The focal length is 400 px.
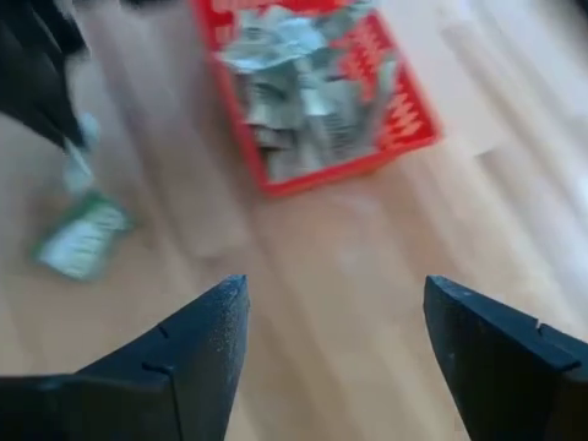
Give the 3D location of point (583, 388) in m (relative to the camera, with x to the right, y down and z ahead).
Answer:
(0.040, 0.023, 0.053)

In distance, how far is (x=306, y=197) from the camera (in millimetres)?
270

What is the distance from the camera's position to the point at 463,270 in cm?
26.6

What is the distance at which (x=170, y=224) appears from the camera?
0.253m

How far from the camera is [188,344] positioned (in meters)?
0.068

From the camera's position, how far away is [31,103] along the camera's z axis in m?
0.202

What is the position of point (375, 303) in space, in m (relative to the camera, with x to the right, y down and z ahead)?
(0.052, 0.053, 0.252)

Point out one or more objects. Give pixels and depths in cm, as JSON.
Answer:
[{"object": "basket", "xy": [316, 85], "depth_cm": 24.4}]

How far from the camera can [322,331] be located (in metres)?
0.243

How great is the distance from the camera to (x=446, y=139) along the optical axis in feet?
0.978

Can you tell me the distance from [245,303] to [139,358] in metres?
0.039

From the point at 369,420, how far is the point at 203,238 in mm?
148

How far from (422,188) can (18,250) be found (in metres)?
0.261

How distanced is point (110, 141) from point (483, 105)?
27.9 centimetres

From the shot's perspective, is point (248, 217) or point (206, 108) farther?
point (206, 108)

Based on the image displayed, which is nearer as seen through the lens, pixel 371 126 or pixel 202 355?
pixel 202 355

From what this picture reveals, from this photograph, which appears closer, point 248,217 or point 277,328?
point 277,328

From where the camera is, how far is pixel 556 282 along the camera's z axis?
0.271 meters
